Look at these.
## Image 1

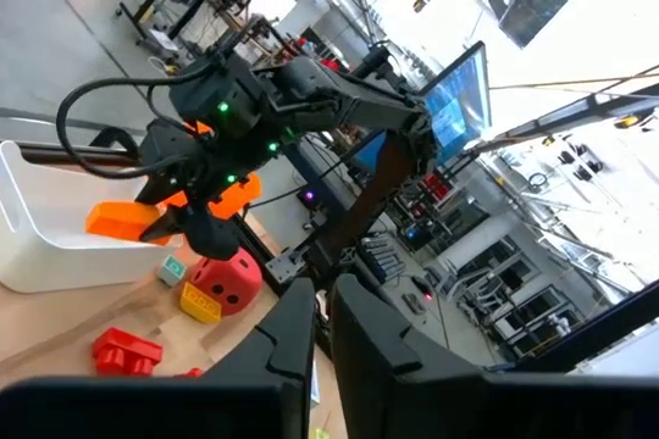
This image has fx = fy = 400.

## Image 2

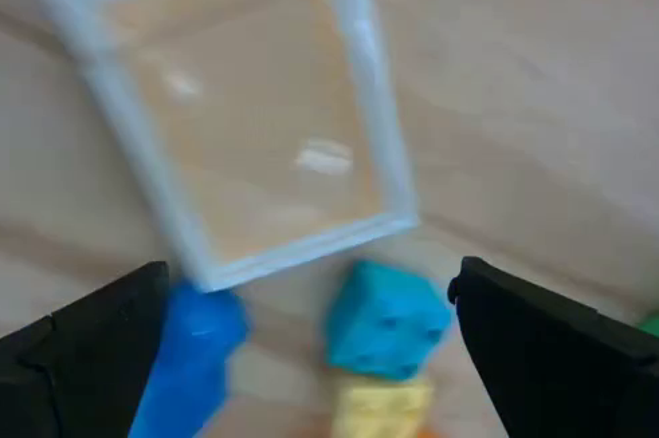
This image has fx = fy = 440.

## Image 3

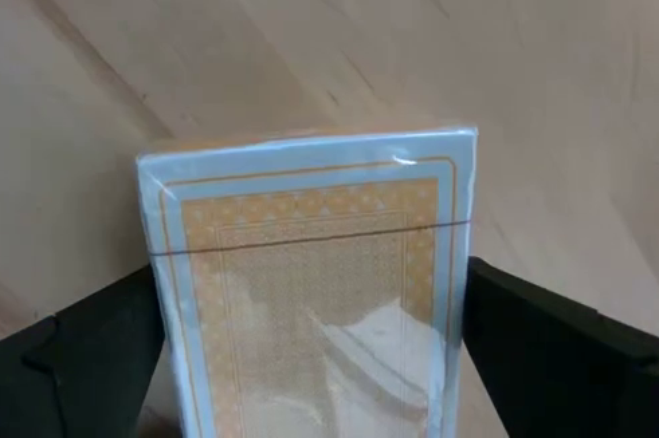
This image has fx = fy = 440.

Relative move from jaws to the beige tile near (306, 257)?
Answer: 0.3 cm to the left / 1.5 cm up / 1.9 cm back
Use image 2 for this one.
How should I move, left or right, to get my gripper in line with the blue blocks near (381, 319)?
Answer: right
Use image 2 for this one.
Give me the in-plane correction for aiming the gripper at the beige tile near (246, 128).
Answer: 1.6 cm to the left / 3.5 cm up
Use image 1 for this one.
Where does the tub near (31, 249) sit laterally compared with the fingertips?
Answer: 23.9 cm to the left
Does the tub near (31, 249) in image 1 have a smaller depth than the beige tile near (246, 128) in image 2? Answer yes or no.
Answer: no
